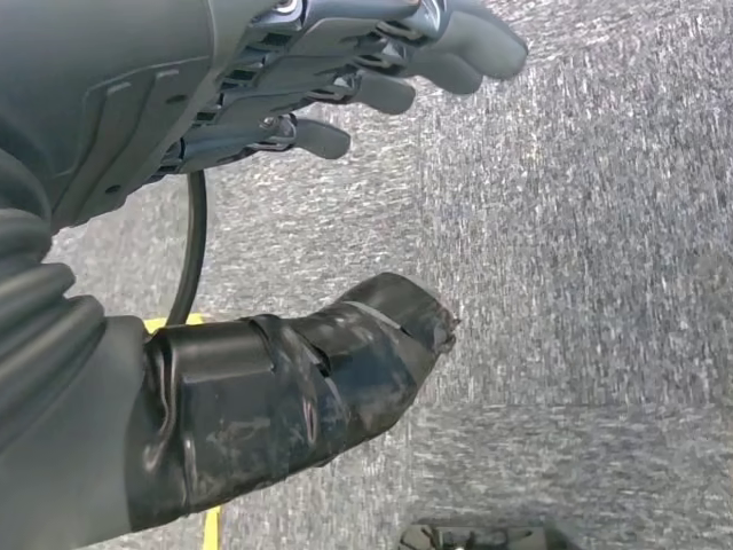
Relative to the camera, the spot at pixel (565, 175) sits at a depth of 0.375 m.
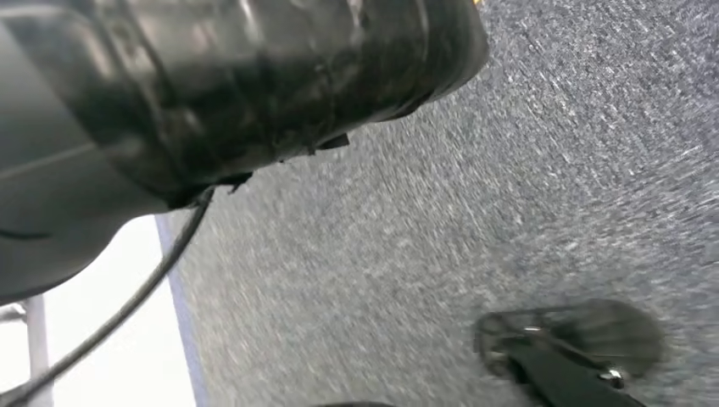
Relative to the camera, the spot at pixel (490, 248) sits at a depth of 0.347 m.
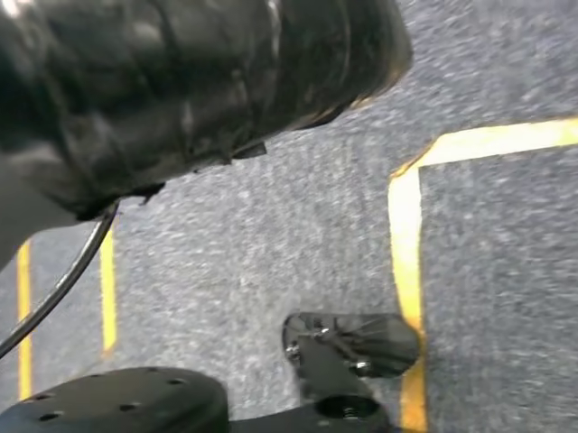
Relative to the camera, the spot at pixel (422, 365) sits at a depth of 0.329 m.
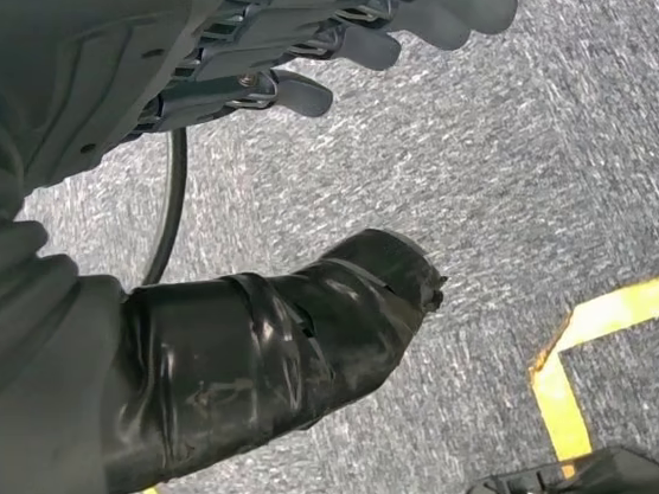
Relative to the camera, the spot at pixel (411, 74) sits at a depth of 0.440 m.
